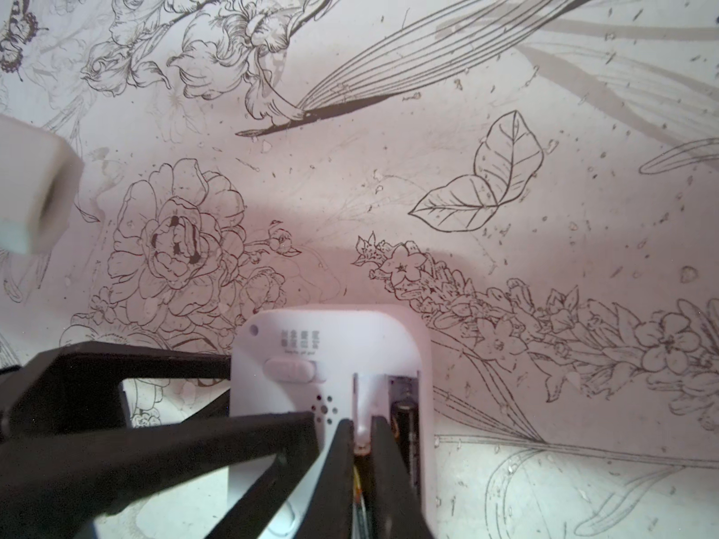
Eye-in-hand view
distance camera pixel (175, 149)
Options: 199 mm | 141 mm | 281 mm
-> 199 mm
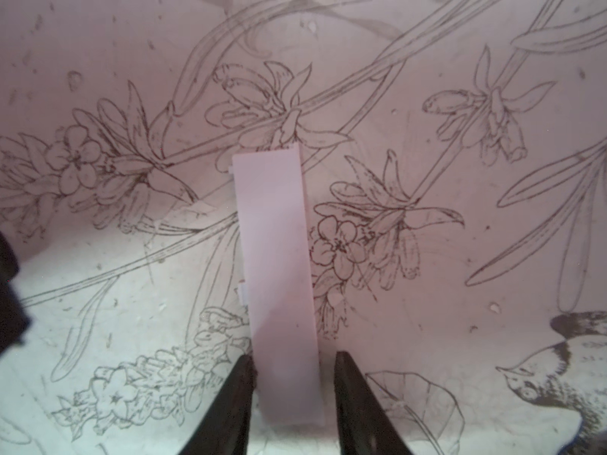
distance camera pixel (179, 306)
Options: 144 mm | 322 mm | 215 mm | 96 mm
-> 96 mm
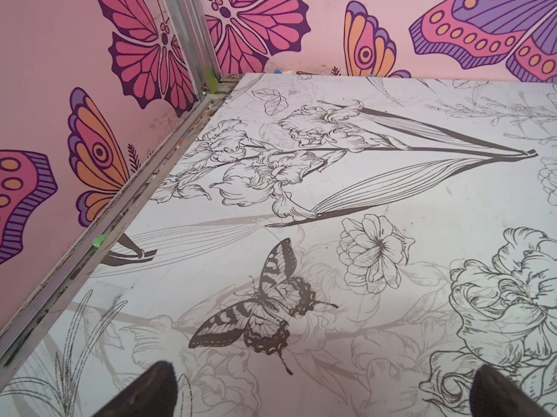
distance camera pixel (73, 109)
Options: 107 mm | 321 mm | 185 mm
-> 321 mm
